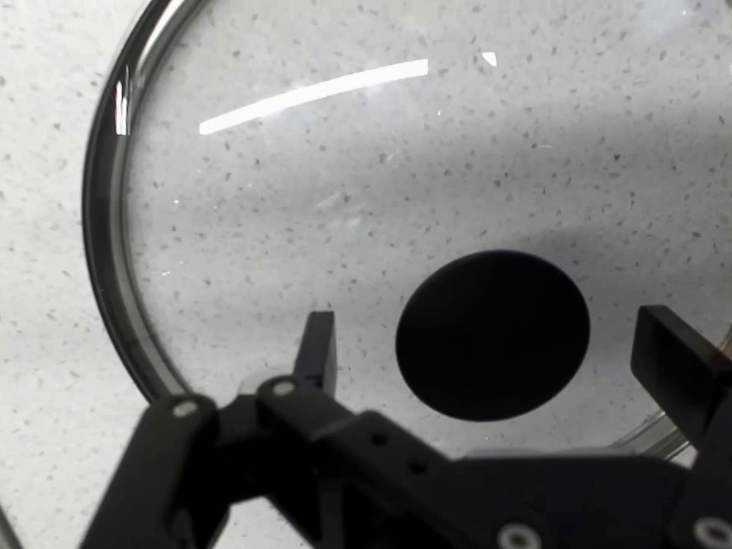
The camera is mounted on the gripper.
[request] What is the Euclidean distance between the surface at [229, 167] and the surface at [39, 425]?
[reply] 153 millimetres
[request] What is the Euclidean distance between the surface at [238, 46] and the surface at [506, 408]?
[reply] 149 millimetres
[request] What is the Euclidean distance between the surface at [364, 483] and the surface at [70, 57]?
[reply] 180 millimetres
[request] farther from camera: the surface at [229, 167] than the surface at [506, 408]? (Y/N)
[reply] Y
[request] Which is closer to the camera if you compare the surface at [39, 425] and the surface at [364, 483]?
[reply] the surface at [364, 483]
[request] For this image, determine the depth of the surface at [70, 57].
[reply] 191 millimetres
[request] What's the camera depth reading for the surface at [238, 46]?
[reply] 190 millimetres
